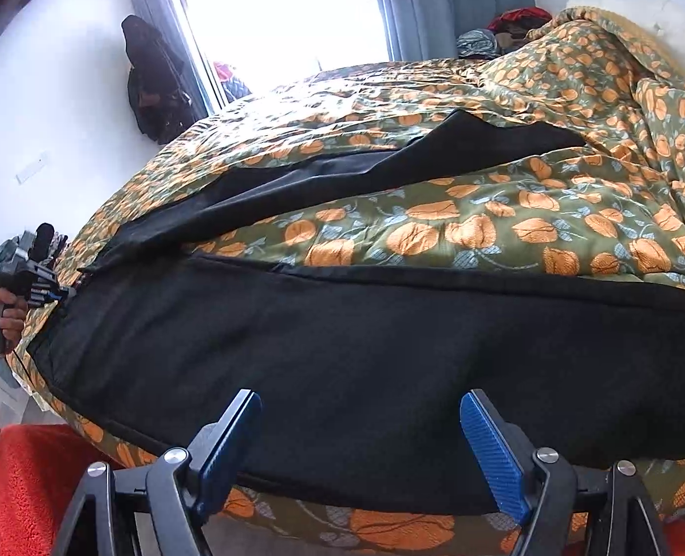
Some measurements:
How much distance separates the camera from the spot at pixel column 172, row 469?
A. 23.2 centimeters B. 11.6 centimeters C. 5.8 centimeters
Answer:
C.
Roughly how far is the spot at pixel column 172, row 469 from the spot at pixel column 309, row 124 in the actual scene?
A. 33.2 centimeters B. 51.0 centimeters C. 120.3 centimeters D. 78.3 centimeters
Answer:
D.
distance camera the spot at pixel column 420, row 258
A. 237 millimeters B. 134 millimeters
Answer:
A.
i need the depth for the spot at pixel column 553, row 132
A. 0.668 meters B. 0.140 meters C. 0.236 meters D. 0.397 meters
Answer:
D.
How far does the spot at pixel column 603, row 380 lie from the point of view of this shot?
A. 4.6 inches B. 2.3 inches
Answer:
A.
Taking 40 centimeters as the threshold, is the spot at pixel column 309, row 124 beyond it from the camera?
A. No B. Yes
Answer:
B.
